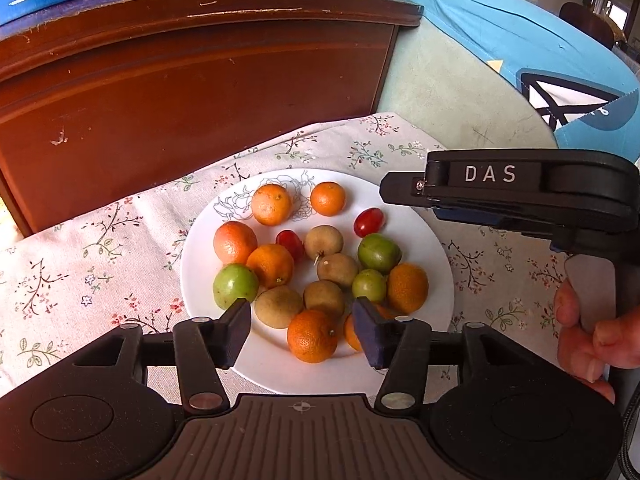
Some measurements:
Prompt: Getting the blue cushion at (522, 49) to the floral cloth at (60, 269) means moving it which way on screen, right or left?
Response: left

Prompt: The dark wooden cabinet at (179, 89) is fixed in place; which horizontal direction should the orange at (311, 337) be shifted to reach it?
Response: left

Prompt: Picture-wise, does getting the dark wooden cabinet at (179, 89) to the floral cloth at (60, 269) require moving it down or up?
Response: down

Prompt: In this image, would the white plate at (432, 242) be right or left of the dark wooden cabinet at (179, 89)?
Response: right

